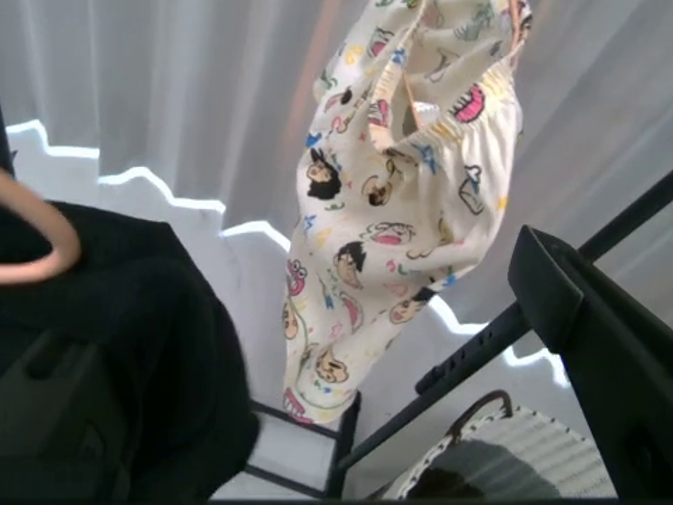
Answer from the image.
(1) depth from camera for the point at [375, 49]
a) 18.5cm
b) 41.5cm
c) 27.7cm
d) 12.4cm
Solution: b
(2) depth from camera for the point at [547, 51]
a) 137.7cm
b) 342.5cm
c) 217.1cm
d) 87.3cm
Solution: d
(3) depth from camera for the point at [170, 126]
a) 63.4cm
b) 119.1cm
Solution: b
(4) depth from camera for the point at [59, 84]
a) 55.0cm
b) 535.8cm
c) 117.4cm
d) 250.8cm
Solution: c
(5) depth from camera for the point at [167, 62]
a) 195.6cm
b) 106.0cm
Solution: b
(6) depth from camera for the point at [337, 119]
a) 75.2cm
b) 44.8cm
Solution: b
